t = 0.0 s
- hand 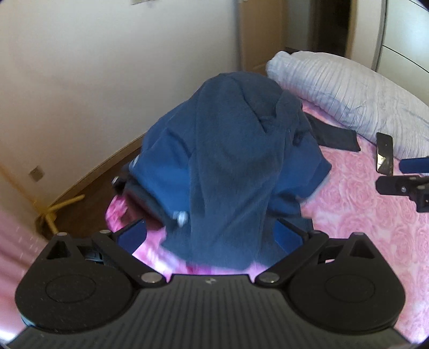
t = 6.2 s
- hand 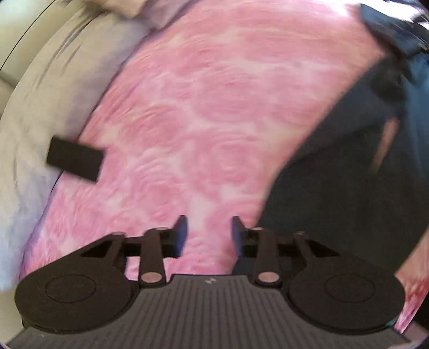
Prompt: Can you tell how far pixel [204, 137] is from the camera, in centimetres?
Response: 33.0

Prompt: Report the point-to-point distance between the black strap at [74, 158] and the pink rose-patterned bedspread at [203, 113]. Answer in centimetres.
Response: 30.4

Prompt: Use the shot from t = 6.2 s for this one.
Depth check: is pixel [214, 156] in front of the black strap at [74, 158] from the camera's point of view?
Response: yes

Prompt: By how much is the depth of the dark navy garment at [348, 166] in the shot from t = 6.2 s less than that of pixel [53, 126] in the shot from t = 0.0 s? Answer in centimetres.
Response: 63.1

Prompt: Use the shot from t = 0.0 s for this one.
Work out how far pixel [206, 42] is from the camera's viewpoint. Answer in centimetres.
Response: 132.3

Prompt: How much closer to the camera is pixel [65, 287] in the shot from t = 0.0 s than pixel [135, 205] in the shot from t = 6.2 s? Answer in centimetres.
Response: 29.3

